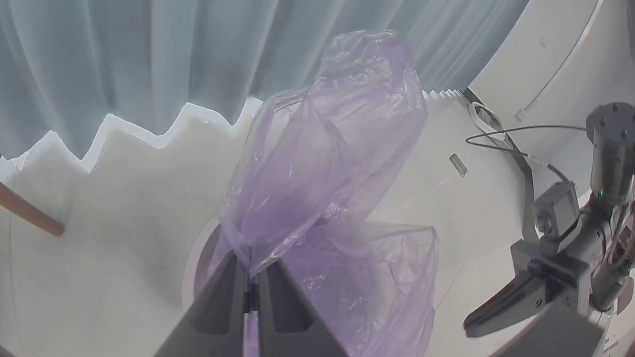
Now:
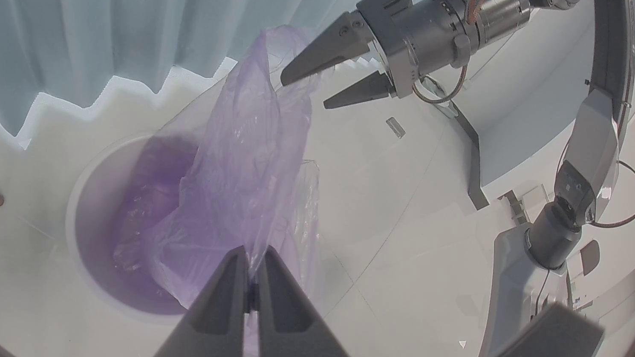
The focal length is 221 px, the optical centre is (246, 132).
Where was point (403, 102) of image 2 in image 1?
[462, 136]
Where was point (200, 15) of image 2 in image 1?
[285, 47]
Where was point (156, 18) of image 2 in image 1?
[248, 48]
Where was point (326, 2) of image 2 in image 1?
[399, 35]
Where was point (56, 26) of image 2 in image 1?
[137, 47]
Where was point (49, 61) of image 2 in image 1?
[122, 83]
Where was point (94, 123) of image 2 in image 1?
[165, 151]
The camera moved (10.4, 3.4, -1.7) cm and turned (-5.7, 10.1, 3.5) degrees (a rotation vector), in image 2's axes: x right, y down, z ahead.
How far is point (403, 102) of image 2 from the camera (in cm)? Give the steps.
Match in image 1: (462, 136)
Lens distortion: too large to triangulate
Estimated depth ~ 120.9 cm
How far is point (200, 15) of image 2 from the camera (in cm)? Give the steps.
Match in image 1: (285, 47)
Lens distortion: too large to triangulate
Estimated depth ~ 49.3 cm
